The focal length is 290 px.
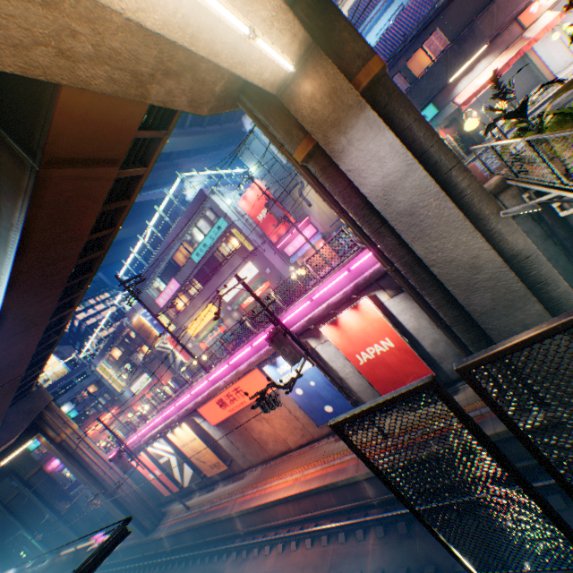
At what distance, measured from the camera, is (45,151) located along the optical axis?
5.94m

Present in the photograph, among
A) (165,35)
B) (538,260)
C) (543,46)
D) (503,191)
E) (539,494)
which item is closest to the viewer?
(539,494)

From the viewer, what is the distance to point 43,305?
10820 mm

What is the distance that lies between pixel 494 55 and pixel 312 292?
1683 centimetres

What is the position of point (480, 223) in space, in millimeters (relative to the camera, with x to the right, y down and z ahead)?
(5307, -1728, 7844)

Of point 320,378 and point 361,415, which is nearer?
point 361,415

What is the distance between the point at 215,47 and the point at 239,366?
1499 cm

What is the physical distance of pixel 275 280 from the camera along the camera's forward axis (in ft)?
86.0

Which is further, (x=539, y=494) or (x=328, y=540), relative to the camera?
(x=328, y=540)

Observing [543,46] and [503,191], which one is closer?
[503,191]

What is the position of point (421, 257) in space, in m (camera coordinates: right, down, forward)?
(3.92, -0.85, 8.34)

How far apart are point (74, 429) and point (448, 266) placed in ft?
99.4

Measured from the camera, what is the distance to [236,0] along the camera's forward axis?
459 cm

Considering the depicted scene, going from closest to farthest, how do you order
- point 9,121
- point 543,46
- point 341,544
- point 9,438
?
point 9,121 < point 341,544 < point 543,46 < point 9,438

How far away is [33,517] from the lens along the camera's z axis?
38156 mm

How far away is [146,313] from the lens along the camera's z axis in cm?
3912

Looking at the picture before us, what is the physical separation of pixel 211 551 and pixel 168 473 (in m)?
8.55

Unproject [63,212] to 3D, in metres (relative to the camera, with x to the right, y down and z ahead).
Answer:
(-6.00, -1.98, 7.70)

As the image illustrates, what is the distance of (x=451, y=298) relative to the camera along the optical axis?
8.84 m

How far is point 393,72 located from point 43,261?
824 inches

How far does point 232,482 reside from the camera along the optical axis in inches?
811

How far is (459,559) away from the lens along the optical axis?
3.00 metres

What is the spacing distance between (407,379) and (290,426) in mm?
8049
